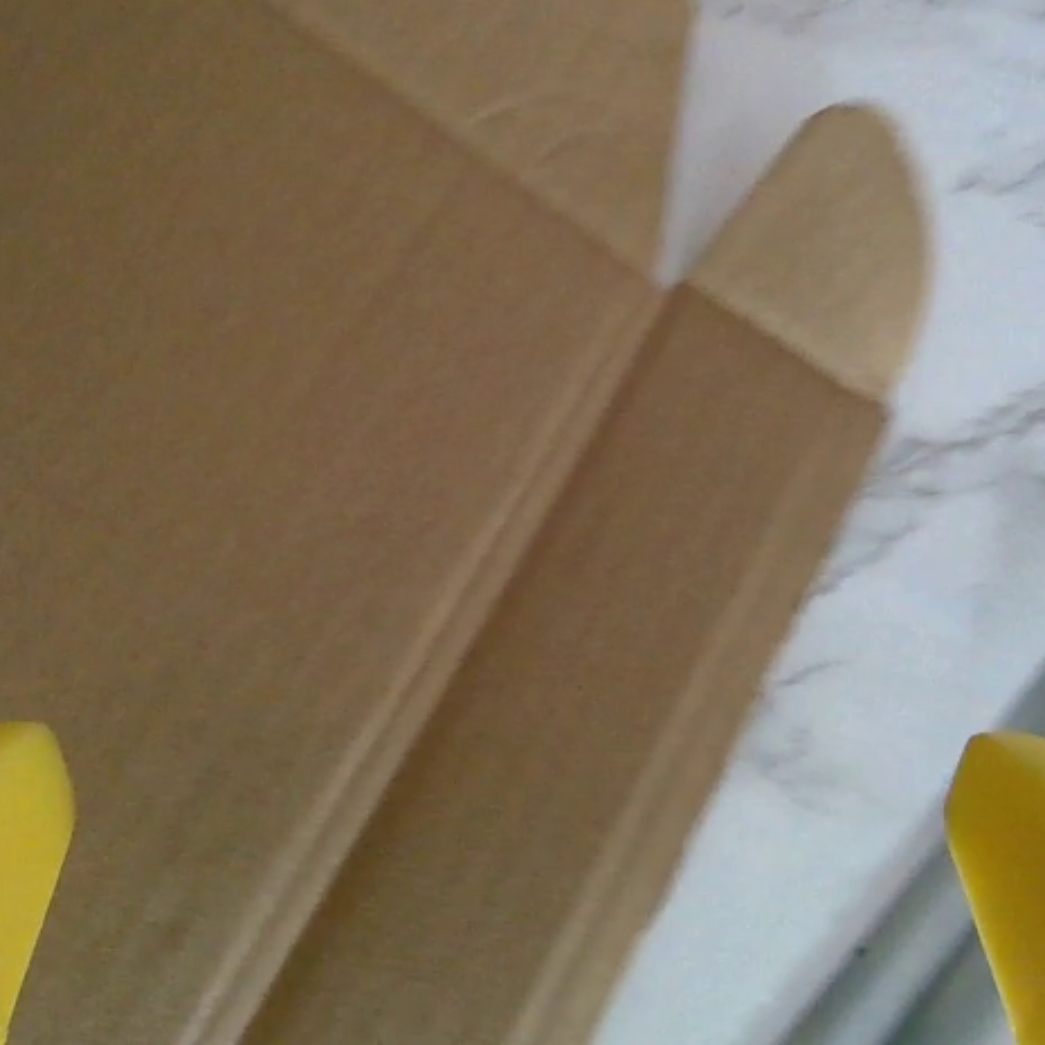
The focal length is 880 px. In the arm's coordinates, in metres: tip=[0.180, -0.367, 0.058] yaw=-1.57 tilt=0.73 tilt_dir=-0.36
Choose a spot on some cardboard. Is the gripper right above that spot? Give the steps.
Cardboard: pixel (225, 309)
Where the gripper would land: (420, 733)
Gap right in the image: about -0.033 m
Gap up in the image: about 0.066 m
Image right, in the arm's axes = (cos(yaw), sin(yaw)) = (cos(-1.57), sin(-1.57)) = (0.001, -1.000)
Image up, in the arm's axes = (-sin(yaw), cos(yaw)) = (1.000, 0.001)
Move = gap right * image right + gap up * image up = -0.033 * (0.001, -1.000) + 0.066 * (1.000, 0.001) = (0.066, 0.033) m
New position = tip + move = (0.180, -0.367) + (0.066, 0.033) = (0.246, -0.334) m
Distance to move = sqrt(0.066^2 + 0.033^2) = 0.074 m
Lined up (within 0.02 m)? 0.074 >= 0.02, so no
